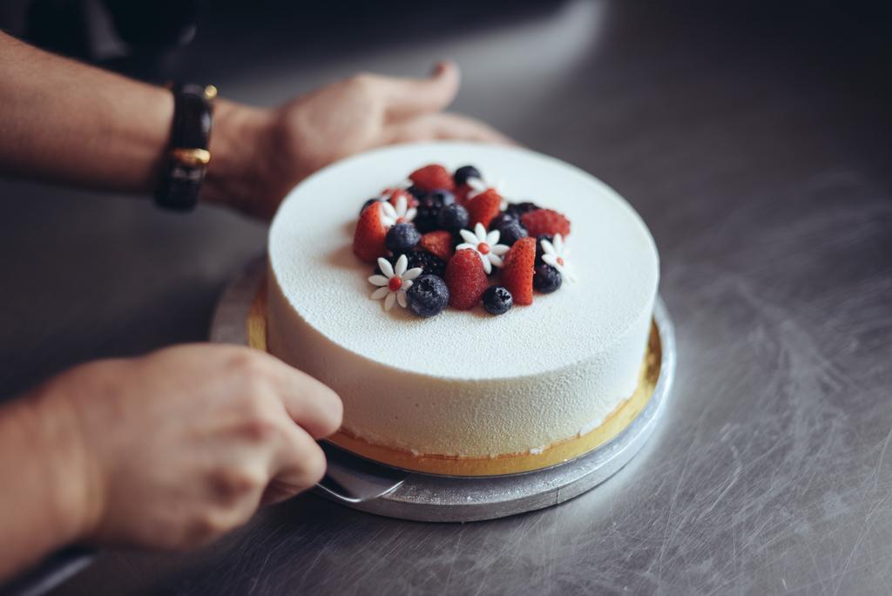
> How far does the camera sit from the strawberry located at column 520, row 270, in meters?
0.570 m
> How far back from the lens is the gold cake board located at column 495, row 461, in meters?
0.565 m
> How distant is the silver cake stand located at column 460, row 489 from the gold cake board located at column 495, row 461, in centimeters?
2.1 cm
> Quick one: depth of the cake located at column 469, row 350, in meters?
0.554 m
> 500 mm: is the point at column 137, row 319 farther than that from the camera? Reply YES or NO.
YES
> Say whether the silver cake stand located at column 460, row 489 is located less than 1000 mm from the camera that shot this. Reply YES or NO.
YES
